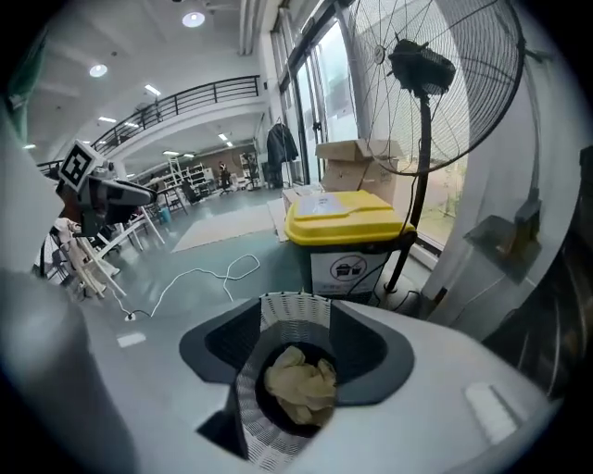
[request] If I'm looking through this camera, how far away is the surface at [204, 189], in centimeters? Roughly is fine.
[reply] It's 485 cm away.
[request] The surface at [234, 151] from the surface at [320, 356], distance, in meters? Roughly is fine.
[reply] Somewhere around 6.65 m.
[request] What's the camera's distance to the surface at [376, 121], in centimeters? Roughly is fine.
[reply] Around 90 cm.
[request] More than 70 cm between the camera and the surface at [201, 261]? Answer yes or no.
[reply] Yes.
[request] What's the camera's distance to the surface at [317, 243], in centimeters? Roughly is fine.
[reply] That's 36 cm.
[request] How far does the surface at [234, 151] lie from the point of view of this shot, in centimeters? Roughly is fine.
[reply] Looks like 520 cm.
